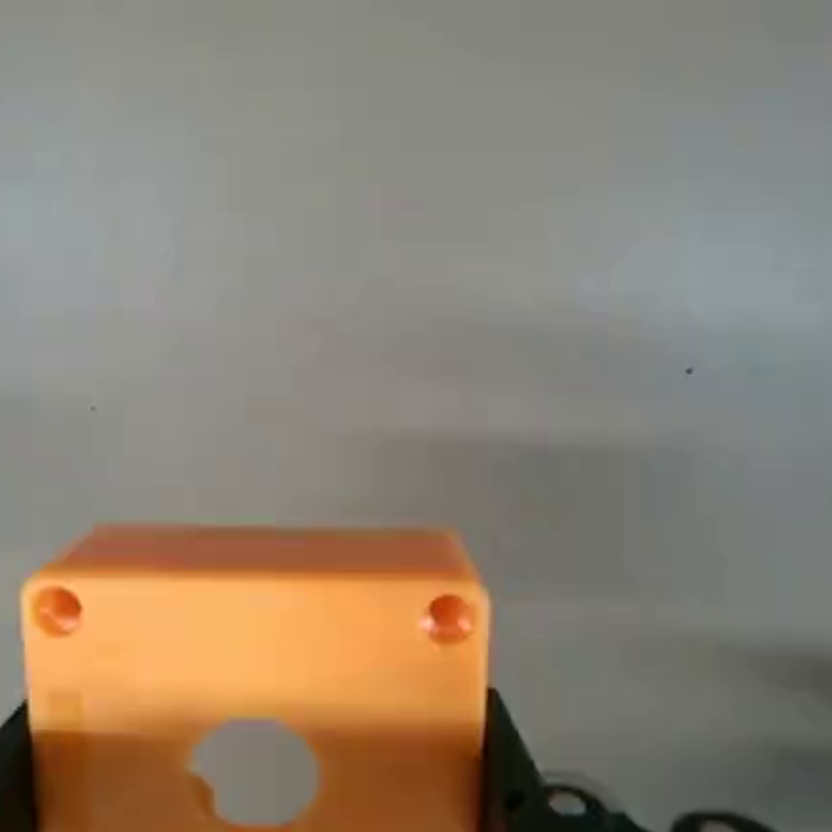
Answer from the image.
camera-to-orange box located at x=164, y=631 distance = 119 millimeters.
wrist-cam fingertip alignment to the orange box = Left by 15 millimeters and up by 28 millimeters.
